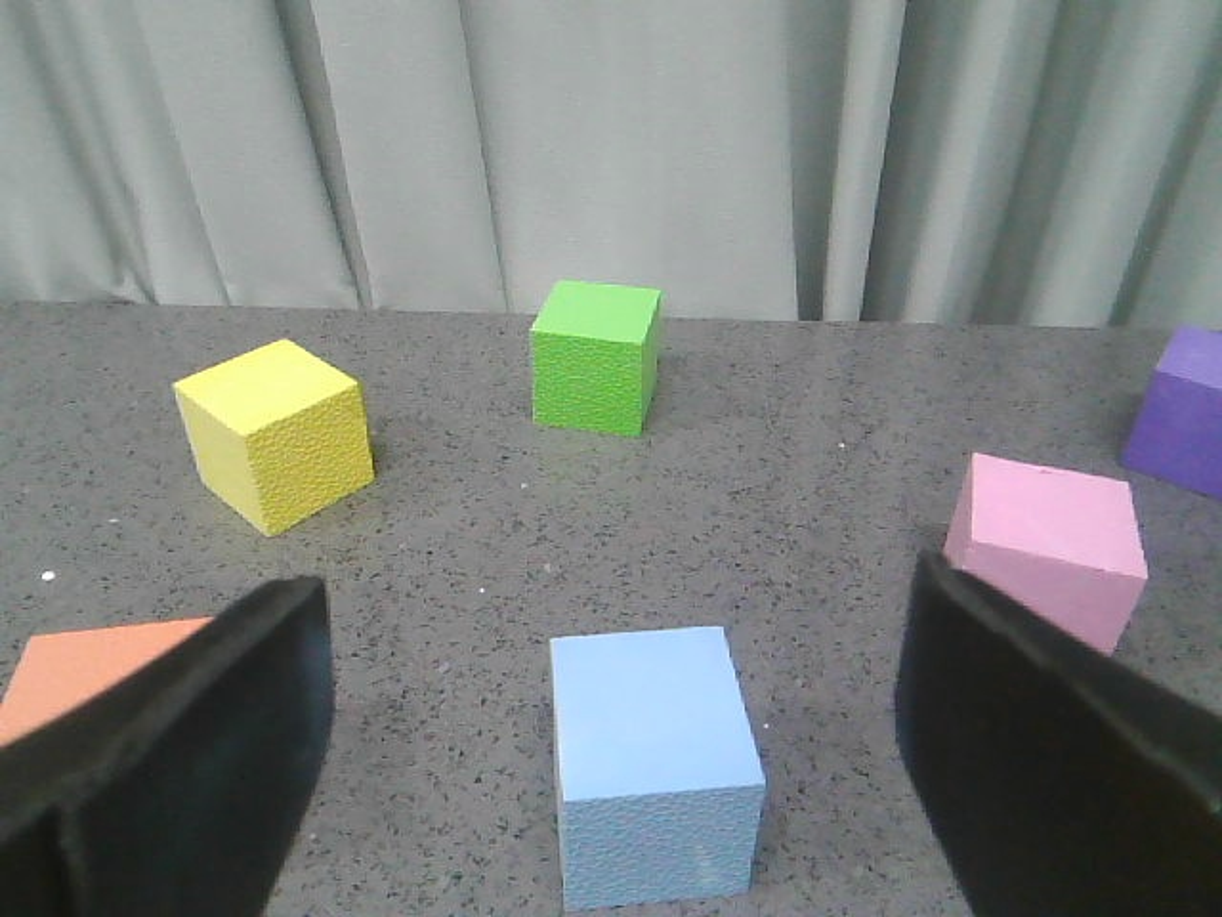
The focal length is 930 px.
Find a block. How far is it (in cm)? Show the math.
Pixel: (659, 774)
Edge pixels: (557, 773), (759, 759)
Size in the image = sqrt((759 - 557)**2 + (773 - 759)**2) = 202 px
Actual size ~ 6.0 cm
Distance = focal length * actual size / size in the image = 930 * 6.0 / 202 = 27.6 cm
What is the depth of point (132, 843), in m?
0.068
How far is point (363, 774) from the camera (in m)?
0.342
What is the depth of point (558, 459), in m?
0.496
